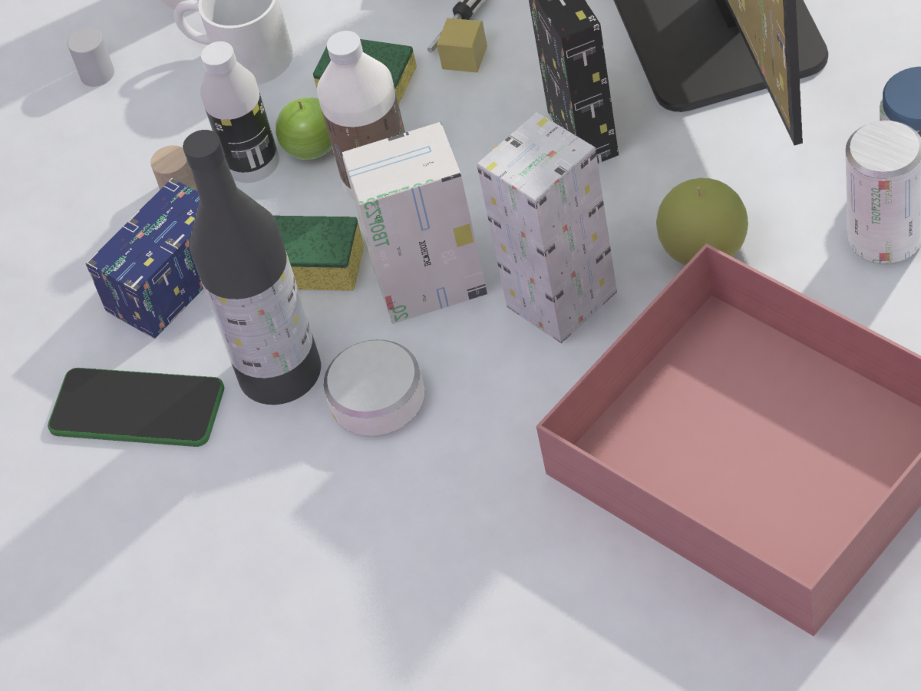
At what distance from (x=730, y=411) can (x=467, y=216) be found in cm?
28.2

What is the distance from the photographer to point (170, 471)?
205.6cm

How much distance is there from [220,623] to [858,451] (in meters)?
0.549

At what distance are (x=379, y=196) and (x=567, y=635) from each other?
15.85 inches

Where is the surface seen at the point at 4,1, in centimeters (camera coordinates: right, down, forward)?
(-47.6, -35.9, 246.3)

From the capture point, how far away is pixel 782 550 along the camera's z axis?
1.912 meters

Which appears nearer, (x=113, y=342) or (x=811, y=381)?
(x=811, y=381)

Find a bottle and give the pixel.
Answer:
(237, 114)

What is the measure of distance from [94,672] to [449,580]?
0.992ft

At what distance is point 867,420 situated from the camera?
1977 millimetres

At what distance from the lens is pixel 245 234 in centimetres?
192.7

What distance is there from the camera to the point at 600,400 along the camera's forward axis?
2006 millimetres

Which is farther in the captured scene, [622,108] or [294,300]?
[622,108]

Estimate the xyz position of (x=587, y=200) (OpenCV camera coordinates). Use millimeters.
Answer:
(107, -123, 1987)

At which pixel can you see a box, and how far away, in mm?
(416, 222), 2027 mm

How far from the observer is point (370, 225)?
201.4 centimetres

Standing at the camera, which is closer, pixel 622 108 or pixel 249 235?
pixel 249 235

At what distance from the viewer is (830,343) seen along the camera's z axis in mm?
2003

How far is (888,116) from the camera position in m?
2.069
